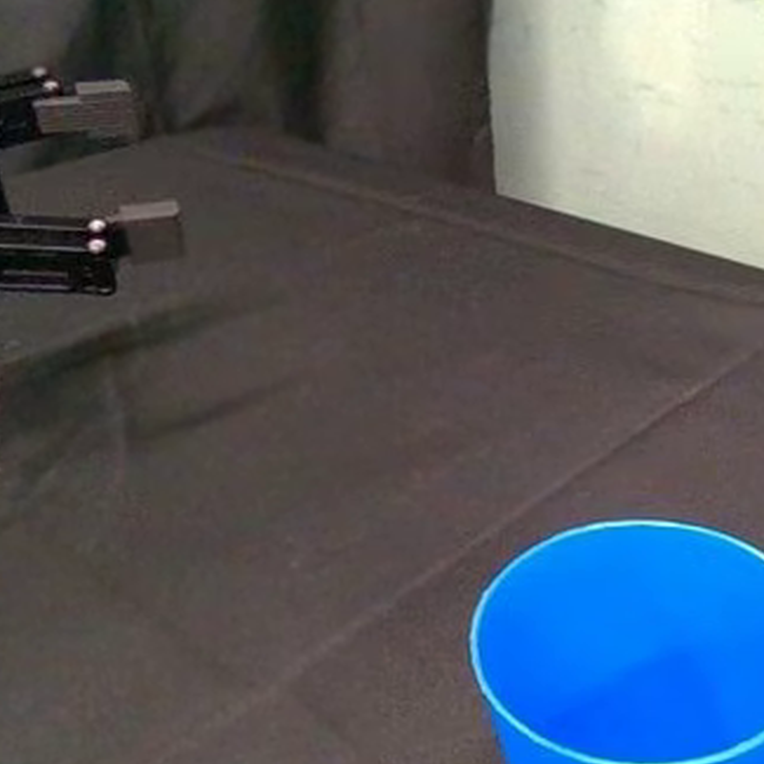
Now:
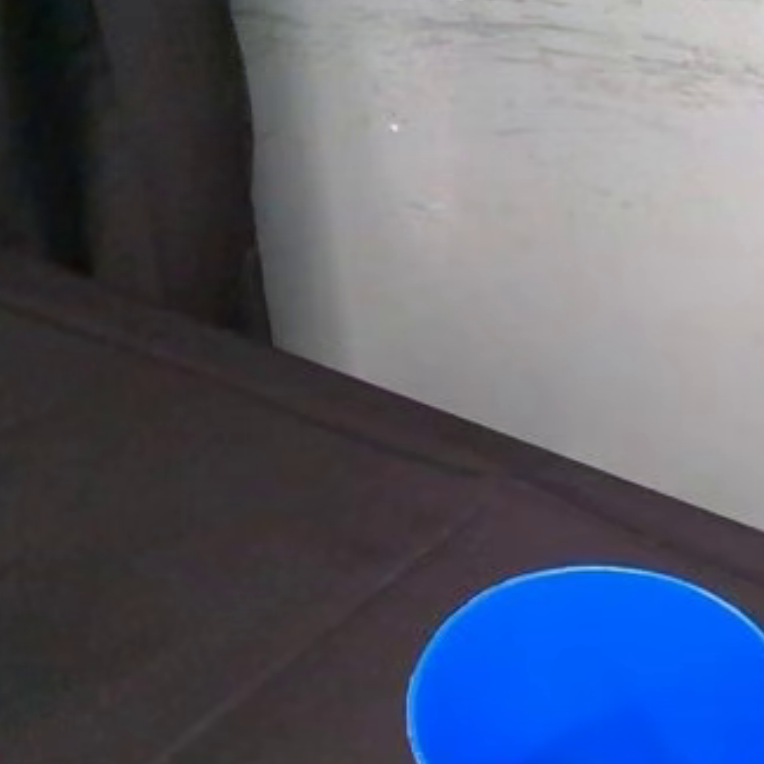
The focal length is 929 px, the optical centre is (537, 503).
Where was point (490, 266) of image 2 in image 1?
[723, 147]
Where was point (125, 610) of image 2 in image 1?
[425, 411]
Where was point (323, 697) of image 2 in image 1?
[644, 490]
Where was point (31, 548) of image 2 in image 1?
[322, 360]
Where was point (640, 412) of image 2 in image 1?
out of view
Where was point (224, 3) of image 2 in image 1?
out of view
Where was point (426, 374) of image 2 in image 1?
hidden
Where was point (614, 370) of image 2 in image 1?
out of view
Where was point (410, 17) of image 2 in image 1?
out of view
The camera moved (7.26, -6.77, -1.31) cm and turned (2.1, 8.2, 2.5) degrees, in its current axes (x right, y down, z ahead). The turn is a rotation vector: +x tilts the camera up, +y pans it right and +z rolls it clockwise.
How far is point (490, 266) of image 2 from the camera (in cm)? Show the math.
In image 1: (723, 147)
Lens distortion: small
Corrected for the turn = (723, 147) rotated by (-2.1, -8.2, -2.5) degrees = (572, 186)
Parallax in x = 572 - 490 = 82 px
Pixels from centre = 572 - 537 = 35 px
Depth = (focal length · move right - pixels from centre · move ahead) / parallax = (929 · 7.26 - 35 · (-1.31)) / 82 = (6744.54 - (-45.85)) / 82 = 6790.39 / 82 = 82.8 cm
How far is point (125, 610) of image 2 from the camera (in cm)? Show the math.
In image 1: (425, 411)
Lens distortion: small
Corrected for the turn = (425, 411) rotated by (-2.1, -8.2, -2.5) degrees = (284, 451)
Parallax in x = 284 - 125 = 159 px
Pixels from centre = 284 - 537 = -253 px
Depth = (focal length · move right - pixels from centre · move ahead) / parallax = (929 · 7.26 - (-253) · (-1.31)) / 159 = (6744.54 - 331.43) / 159 = 6413.11 / 159 = 40.3 cm
